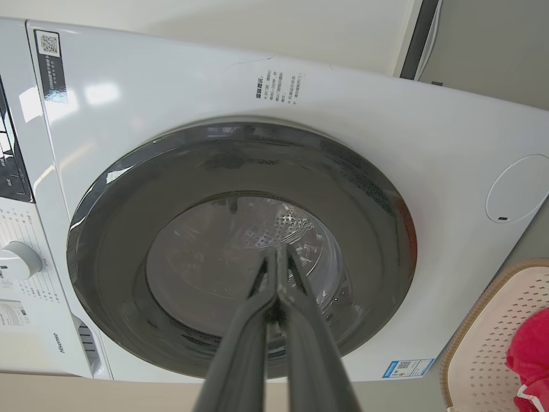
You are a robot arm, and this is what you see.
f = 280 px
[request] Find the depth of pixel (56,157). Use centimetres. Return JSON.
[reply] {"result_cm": 28}
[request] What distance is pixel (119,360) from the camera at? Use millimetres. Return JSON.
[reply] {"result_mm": 417}
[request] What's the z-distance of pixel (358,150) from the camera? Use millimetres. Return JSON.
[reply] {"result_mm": 287}
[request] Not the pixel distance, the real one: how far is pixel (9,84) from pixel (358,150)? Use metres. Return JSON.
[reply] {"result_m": 0.34}
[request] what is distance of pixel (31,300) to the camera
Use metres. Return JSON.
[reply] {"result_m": 0.36}
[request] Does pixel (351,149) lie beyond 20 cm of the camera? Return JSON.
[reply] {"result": true}
